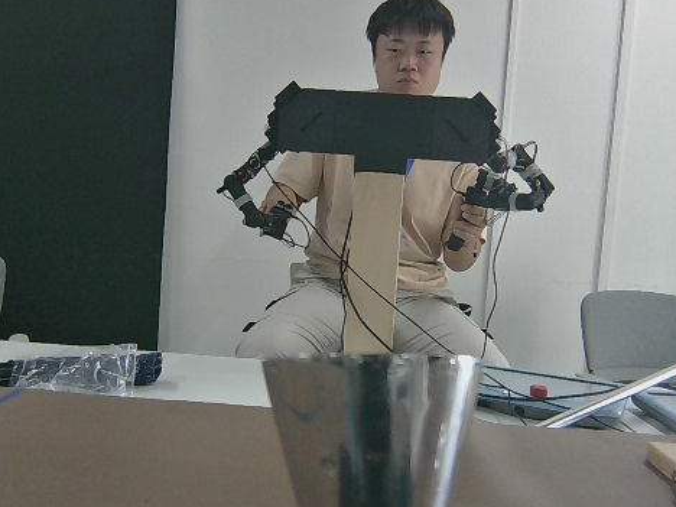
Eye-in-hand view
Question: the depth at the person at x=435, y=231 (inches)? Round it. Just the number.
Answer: 73

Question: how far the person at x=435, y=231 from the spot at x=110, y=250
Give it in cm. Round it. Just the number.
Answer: 125

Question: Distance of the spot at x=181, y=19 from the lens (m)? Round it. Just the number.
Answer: 2.52

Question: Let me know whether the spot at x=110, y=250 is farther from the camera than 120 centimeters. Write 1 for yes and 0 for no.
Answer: 1

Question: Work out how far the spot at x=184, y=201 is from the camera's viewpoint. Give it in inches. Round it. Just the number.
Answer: 100

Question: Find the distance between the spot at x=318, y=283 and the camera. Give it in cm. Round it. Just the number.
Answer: 169

